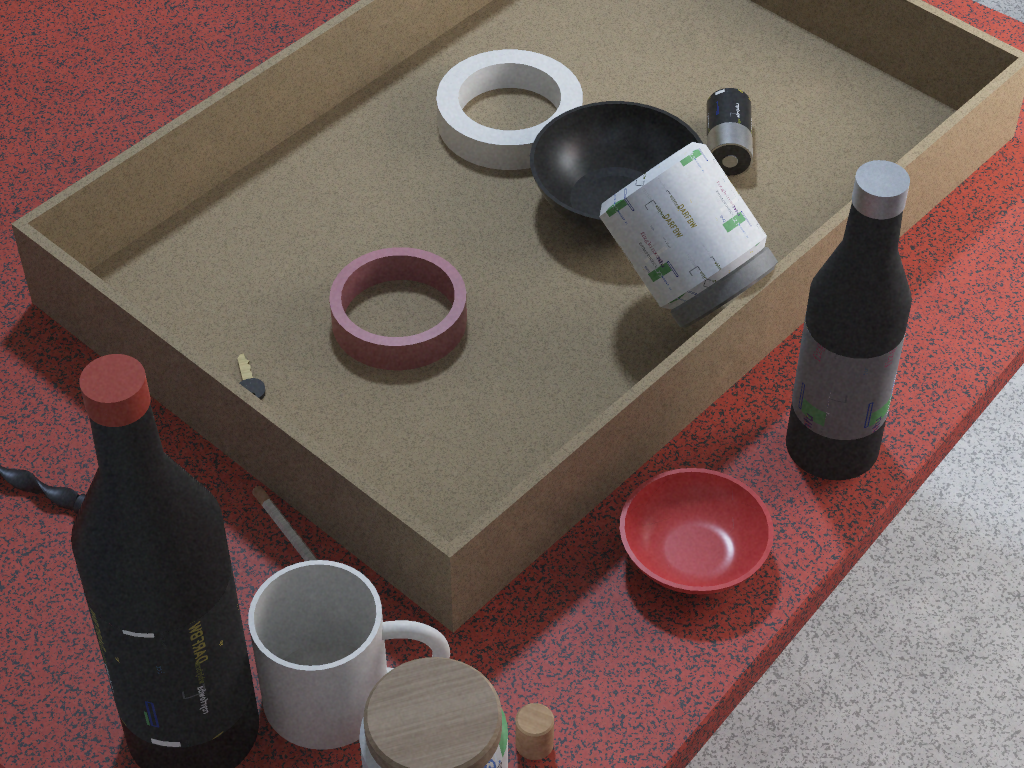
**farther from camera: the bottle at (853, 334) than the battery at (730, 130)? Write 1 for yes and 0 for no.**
0

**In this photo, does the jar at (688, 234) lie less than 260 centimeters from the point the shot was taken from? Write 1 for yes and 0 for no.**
1

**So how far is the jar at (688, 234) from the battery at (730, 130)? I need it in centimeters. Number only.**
20

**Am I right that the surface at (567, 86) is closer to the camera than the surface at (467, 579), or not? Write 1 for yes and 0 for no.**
0

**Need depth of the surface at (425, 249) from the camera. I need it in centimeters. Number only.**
138

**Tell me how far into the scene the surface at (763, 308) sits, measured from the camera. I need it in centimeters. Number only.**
127

